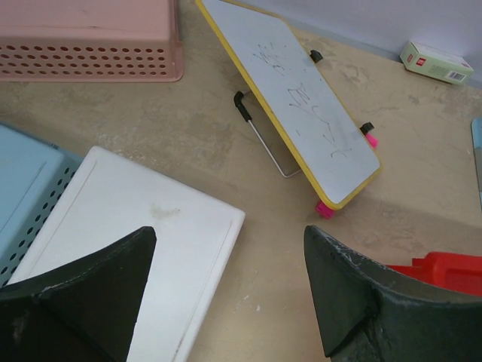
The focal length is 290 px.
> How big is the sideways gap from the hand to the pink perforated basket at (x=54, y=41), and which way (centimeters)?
It's 22.4 centimeters left.
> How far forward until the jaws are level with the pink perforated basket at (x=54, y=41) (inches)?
Approx. 11.4 inches.
